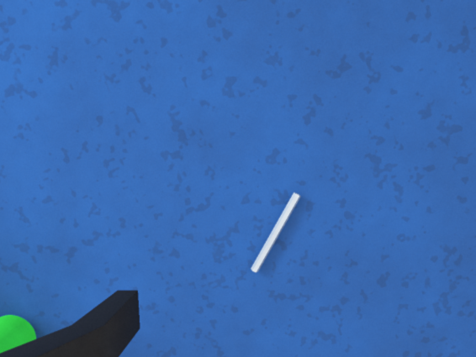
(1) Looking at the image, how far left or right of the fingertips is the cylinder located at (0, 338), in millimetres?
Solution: Approximately 196 mm left.
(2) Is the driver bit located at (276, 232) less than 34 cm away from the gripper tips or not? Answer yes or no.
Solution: Yes.
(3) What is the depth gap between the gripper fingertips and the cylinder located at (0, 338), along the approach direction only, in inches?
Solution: 5.4 in.
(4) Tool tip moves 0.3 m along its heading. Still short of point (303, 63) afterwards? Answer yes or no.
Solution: No.
